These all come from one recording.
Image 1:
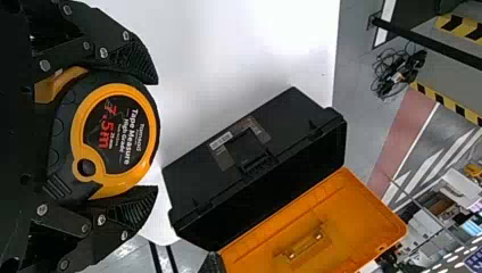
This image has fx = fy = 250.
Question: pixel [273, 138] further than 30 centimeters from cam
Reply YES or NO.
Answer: YES.

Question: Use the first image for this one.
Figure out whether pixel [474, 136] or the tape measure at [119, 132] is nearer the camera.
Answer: tape measure at [119, 132]

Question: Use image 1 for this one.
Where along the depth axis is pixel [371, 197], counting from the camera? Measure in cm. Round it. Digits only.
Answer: 51

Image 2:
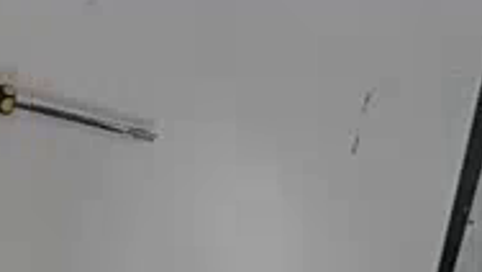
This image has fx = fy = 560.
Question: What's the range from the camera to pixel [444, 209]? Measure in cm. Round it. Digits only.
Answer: 59

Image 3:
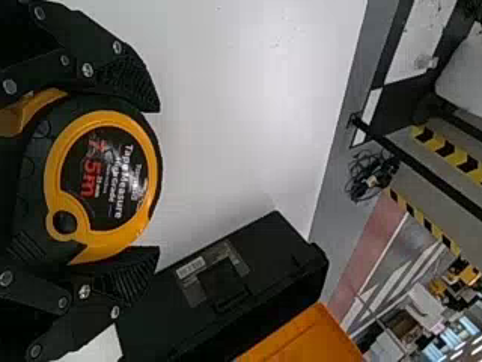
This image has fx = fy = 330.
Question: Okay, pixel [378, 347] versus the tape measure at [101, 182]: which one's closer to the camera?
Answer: tape measure at [101, 182]

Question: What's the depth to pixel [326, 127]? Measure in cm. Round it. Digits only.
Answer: 56

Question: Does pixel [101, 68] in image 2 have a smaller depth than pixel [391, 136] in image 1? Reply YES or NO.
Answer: YES.

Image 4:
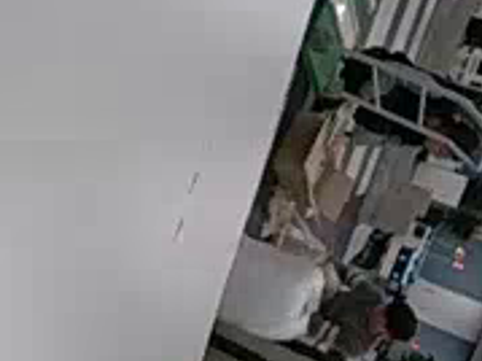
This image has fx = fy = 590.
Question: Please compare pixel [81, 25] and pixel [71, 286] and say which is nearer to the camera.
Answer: pixel [81, 25]

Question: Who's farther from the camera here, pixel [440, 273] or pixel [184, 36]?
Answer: pixel [440, 273]

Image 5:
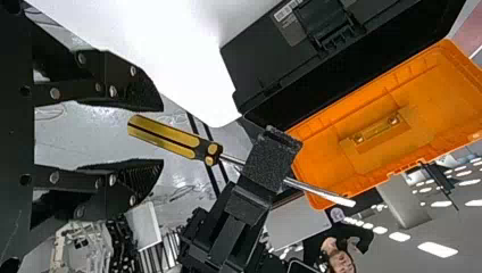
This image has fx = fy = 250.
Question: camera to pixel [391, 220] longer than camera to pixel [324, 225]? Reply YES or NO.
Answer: YES.

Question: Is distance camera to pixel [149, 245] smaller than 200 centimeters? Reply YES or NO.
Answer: NO.

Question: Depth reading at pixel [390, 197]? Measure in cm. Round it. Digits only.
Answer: 786

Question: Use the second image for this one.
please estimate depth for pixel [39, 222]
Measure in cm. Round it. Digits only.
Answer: 35

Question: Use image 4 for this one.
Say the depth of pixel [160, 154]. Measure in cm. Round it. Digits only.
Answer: 35

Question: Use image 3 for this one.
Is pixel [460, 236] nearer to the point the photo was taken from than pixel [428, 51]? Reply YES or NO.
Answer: NO.

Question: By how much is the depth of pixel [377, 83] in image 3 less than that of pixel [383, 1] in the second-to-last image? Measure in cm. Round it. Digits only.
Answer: 227

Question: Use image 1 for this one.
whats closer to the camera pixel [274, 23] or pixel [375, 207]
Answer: pixel [274, 23]

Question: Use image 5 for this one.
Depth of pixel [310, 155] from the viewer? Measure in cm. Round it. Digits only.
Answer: 53

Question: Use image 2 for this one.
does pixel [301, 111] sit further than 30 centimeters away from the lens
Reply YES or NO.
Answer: YES.

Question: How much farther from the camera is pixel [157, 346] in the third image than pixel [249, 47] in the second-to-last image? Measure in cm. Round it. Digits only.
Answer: 7

